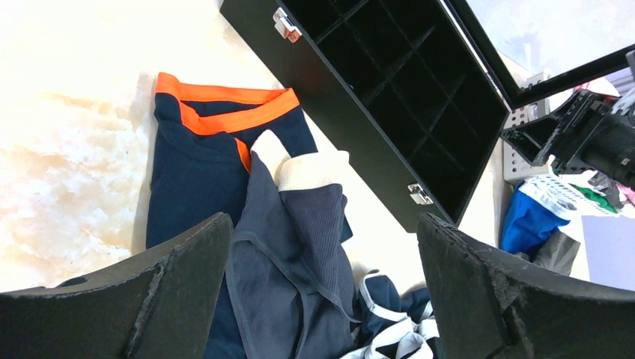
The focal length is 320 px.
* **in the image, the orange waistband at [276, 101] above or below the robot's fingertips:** above
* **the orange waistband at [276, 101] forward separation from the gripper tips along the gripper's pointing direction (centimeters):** 20
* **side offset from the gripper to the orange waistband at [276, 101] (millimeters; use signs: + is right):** -50
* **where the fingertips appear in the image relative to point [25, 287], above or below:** above
